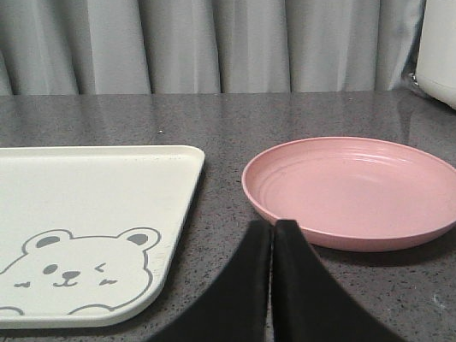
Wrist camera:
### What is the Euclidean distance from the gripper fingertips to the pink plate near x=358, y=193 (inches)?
11.3 in

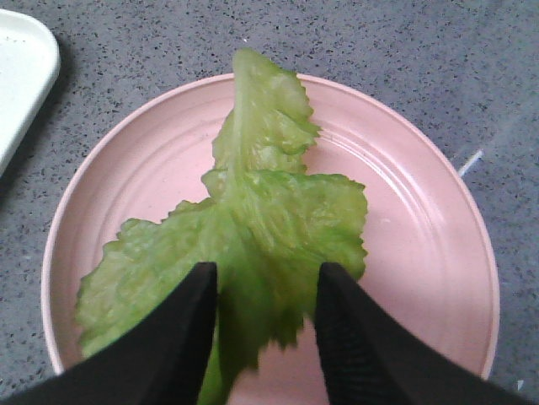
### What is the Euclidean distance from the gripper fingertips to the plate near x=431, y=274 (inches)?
4.7 in

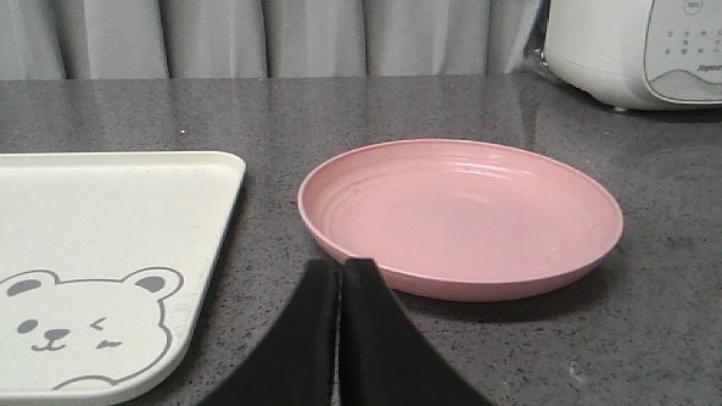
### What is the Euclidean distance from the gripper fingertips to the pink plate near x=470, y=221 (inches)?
11.3 in

